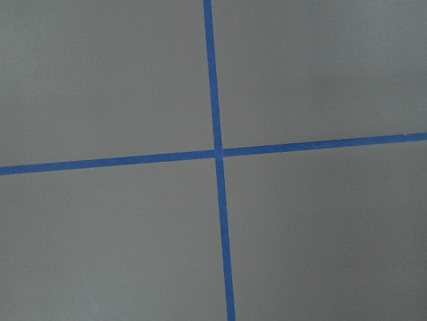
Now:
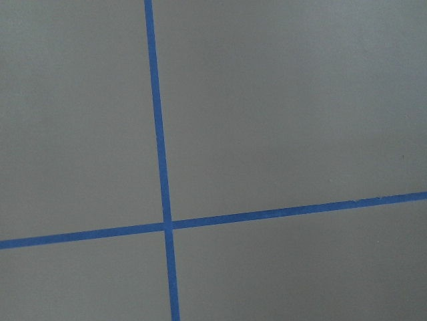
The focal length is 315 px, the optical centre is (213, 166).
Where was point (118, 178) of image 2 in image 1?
[170, 105]
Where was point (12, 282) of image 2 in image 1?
[71, 201]
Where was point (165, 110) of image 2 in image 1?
[217, 37]
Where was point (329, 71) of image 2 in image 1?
out of view
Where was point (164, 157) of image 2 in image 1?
[216, 85]
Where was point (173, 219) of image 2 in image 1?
[223, 147]
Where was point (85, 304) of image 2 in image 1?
[139, 223]
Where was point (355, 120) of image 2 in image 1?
[412, 53]
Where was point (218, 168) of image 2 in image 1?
[269, 98]
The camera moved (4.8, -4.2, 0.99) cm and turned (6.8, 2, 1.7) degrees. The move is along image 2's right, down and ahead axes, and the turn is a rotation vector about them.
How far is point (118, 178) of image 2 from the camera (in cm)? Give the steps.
Same point in image 1: (170, 105)
Lens distortion: small
Corrected for the turn = (170, 105) rotated by (-6.8, -2, -1.7) degrees = (158, 144)
Disparity in x = 158 - 118 = 40 px
Pixels from centre = 158 - 213 = -55 px
Depth = (focal length × move right - pixels from centre × move ahead) / disparity = (315 × 4.8 - (-55) × 0.99) / 40 = (1512 - (-54.45)) / 40 = 1566.45 / 40 = 39.2 cm
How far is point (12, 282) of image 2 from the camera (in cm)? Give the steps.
Same point in image 1: (71, 201)
Lens distortion: small
Corrected for the turn = (71, 201) rotated by (-6.8, -2, -1.7) degrees = (56, 245)
Disparity in x = 56 - 12 = 44 px
Pixels from centre = 56 - 213 = -157 px
Depth = (focal length × move right - pixels from centre × move ahead) / disparity = (315 × 4.8 - (-157) × 0.99) / 44 = (1512 - (-155.43)) / 44 = 1667.43 / 44 = 37.9 cm
